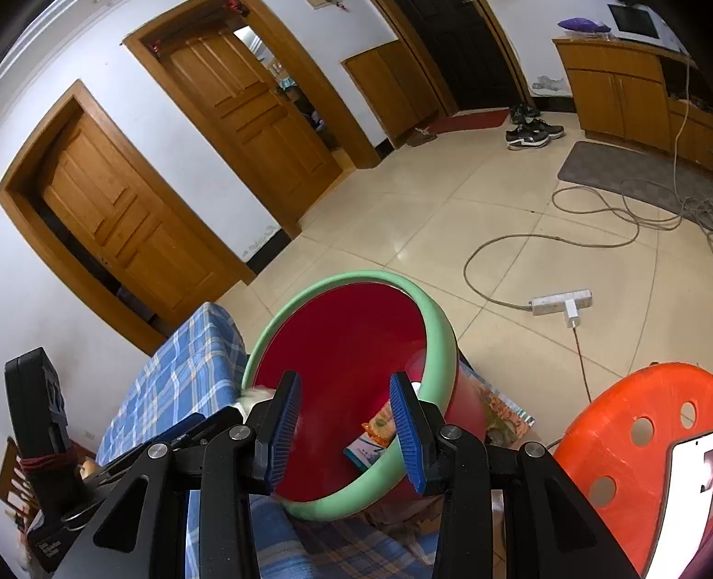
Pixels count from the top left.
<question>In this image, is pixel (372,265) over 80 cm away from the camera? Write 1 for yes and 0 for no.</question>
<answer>1</answer>
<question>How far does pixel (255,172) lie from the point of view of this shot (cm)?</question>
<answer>Approximately 172 cm</answer>
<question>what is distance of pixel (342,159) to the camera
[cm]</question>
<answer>Approximately 267 cm</answer>
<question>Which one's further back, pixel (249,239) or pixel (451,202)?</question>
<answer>Pixel (249,239)</answer>
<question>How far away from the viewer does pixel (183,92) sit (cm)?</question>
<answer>Approximately 122 cm</answer>
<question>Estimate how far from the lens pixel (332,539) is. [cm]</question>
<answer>Approximately 18 cm</answer>
